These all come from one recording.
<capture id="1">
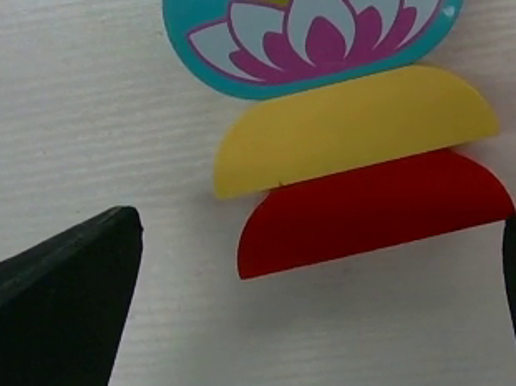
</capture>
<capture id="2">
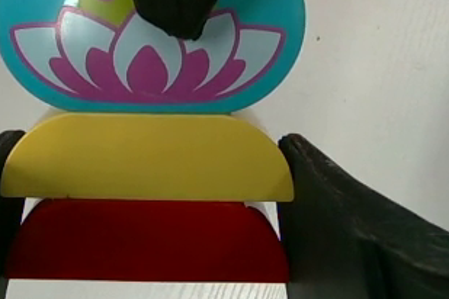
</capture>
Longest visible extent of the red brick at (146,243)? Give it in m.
I make the red brick at (146,243) about 0.056 metres.
